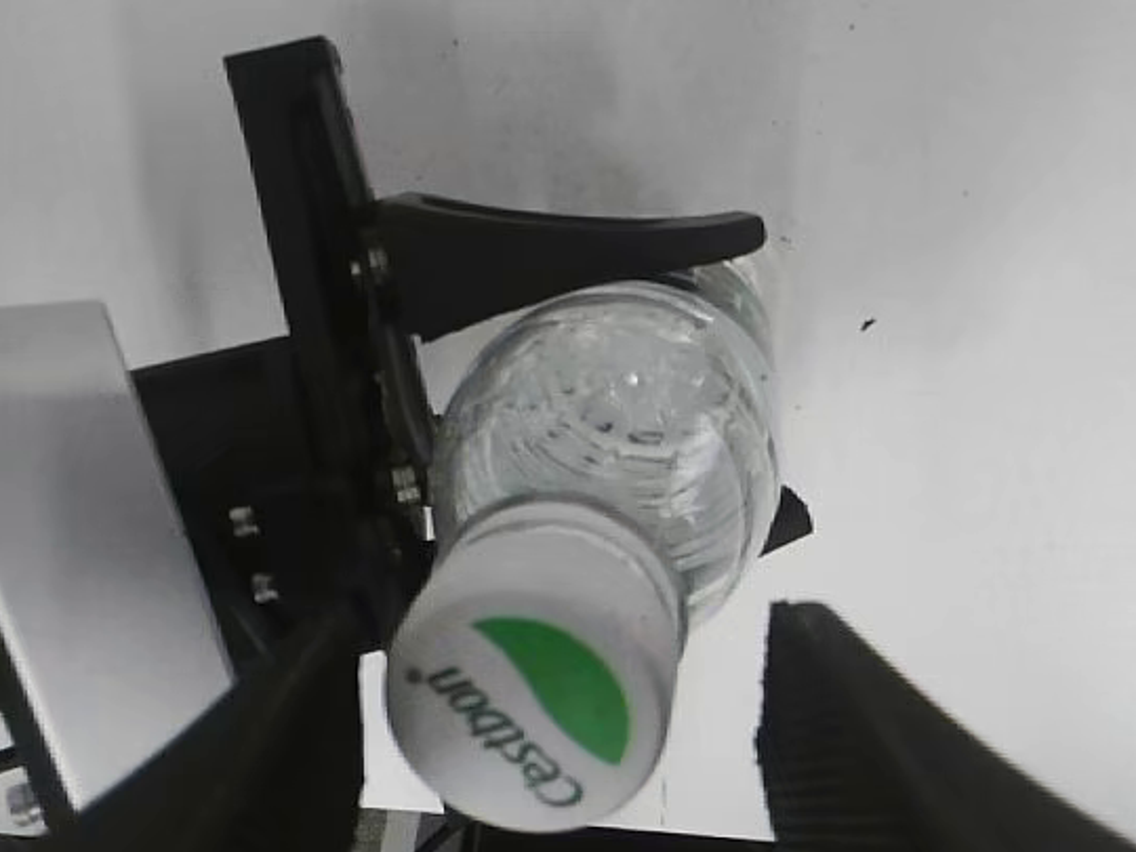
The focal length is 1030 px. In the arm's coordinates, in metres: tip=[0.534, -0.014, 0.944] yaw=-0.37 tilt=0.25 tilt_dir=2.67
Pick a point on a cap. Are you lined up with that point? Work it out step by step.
Cap: pixel (535, 653)
Spot straight below the gripper: (565, 682)
Offset right in the image ≈ -0.001 m
Offset up in the image ≈ 0.010 m
Image right, in the arm's axes = (cos(yaw), sin(yaw)) = (cos(-0.37), sin(-0.37)) = (0.932, -0.362)
Image up, in the arm's axes = (-sin(yaw), cos(yaw)) = (0.362, 0.932)
Move = offset right · image right + offset up · image up = -0.001 · (0.932, -0.362) + 0.010 · (0.362, 0.932) = (0.003, 0.010) m
Target = tip + move = (0.534, -0.014) + (0.003, 0.010) = (0.537, -0.004) m
Distance to move = √(0.003² + 0.010²) = 0.010 m
Lined up (within 0.02 m)? 0.010 < 0.02, so yes
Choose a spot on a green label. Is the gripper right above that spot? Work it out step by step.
Green label: pixel (573, 682)
Spot straight below the gripper: (565, 682)
Offset right in the image ≈ 0.004 m
Offset up in the image ≈ 0.007 m
Image right, in the arm's axes = (cos(yaw), sin(yaw)) = (cos(-0.37), sin(-0.37)) = (0.932, -0.362)
Image up, in the arm's axes = (-sin(yaw), cos(yaw)) = (0.362, 0.932)
Move = offset right · image right + offset up · image up = 0.004 · (0.932, -0.362) + 0.007 · (0.362, 0.932) = (0.006, 0.005) m
Target = tip + move = (0.534, -0.014) + (0.006, 0.005) = (0.540, -0.009) m
Distance to move = √(0.006² + 0.005²) = 0.008 m
Lined up (within 0.02 m)? 0.008 < 0.02, so yes
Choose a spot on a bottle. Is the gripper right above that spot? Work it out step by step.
Bottle: pixel (592, 379)
Spot straight below the gripper: (565, 682)
Offset right in the image ≈ -0.009 m (as if seen from straight overhead; perspective puts the point's pixel right of the landing spot)
Offset up in the image ≈ 0.019 m
Image right, in the arm's axes = (cos(yaw), sin(yaw)) = (cos(-0.37), sin(-0.37)) = (0.932, -0.362)
Image up, in the arm's axes = (-sin(yaw), cos(yaw)) = (0.362, 0.932)
Move = offset right · image right + offset up · image up = -0.009 · (0.932, -0.362) + 0.019 · (0.362, 0.932) = (-0.002, 0.021) m
Target = tip + move = (0.534, -0.014) + (-0.002, 0.021) = (0.532, 0.007) m
Distance to move = √((-0.002)² + 0.021²) = 0.021 m
Lined up (within 0.02 m)? 0.021 ≥ 0.02, so no
